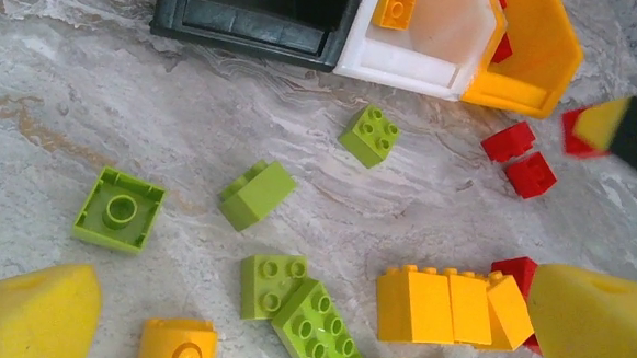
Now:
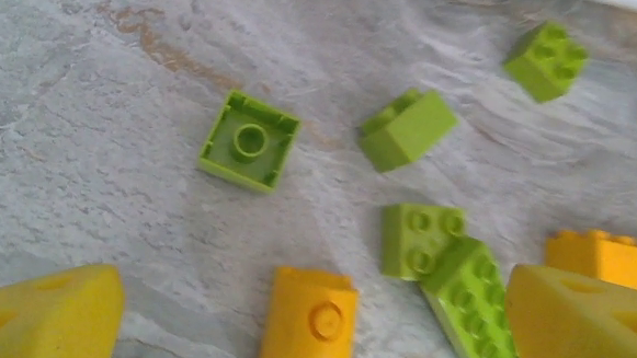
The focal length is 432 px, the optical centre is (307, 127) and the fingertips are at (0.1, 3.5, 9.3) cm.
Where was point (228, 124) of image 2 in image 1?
[101, 196]
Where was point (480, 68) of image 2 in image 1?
[321, 141]
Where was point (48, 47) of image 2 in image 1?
out of view
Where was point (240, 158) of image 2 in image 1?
[112, 225]
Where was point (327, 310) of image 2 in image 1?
[188, 350]
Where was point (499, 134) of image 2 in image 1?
[337, 194]
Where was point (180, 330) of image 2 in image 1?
out of view
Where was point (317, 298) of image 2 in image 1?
[179, 340]
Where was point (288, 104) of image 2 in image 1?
[158, 177]
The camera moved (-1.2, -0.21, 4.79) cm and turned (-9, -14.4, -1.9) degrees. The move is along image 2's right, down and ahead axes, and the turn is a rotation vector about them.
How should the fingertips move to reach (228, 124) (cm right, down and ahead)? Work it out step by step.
Same point in image 1: (101, 196)
Lens distortion: small
With the camera's turn undone = (101, 196) rotated by (9, 14.4, 1.9) degrees = (223, 120)
Shift in x = 223 − 228 = -5 px, too small to triangulate
Estimated depth ≈ 17.5 cm
Right of the camera = (x − centre x) × depth / focal length = (228 − 307) × 17.5 / 432 = -3.2 cm
Down from the camera = (y − centre y) × depth / focal length = (124 − 127) × 17.5 / 432 = -0.1 cm
From the fingertips = (right, down, depth) − fingertips = (-3.2, -0.1, 17.5) − (0.1, 3.5, 9.3) = (-3.3, -3.6, 8.2) cm
Between the fingers? no
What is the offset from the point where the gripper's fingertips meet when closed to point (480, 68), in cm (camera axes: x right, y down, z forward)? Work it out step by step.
Same point in image 1: (321, 141)
Lens distortion: small
With the camera's turn undone = (321, 141) rotated by (9, 14.4, 1.9) degrees = (434, 74)
Shift in x = 434 − 480 = -46 px
Pixels from centre = 434 − 307 = 127 px
Depth = (focal length × move right − pixels from centre × move ahead) / shift = (432 × (-1.2) − 127 × 4.79) / (-46) = (-518.4 − 608.33) / (-46) = -1126.73 / (-46) = 24.5 cm
Right of the camera = (x − centre x) × depth / focal length = (480 − 307) × 24.5 / 432 = 9.8 cm
Down from the camera = (y − centre y) × depth / focal length = (68 − 127) × 24.5 / 432 = -3.3 cm
From the fingertips = (right, down, depth) − fingertips = (9.8, -3.3, 24.5) − (0.1, 3.5, 9.3) = (9.7, -6.8, 15.2) cm
Between the fingers? no
